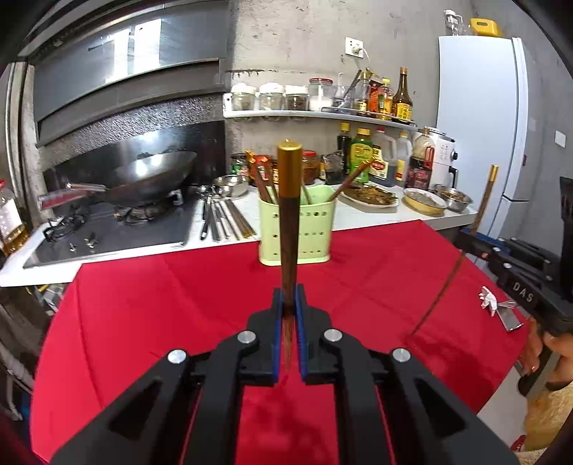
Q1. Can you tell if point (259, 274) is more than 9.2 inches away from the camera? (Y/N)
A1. Y

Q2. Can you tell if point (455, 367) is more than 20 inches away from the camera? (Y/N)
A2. N

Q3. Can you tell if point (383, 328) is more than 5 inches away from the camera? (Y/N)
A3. Y

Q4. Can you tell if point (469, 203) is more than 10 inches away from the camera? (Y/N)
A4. Y

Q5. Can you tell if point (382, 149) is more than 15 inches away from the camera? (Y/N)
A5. Y

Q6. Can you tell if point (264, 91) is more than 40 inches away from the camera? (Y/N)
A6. N

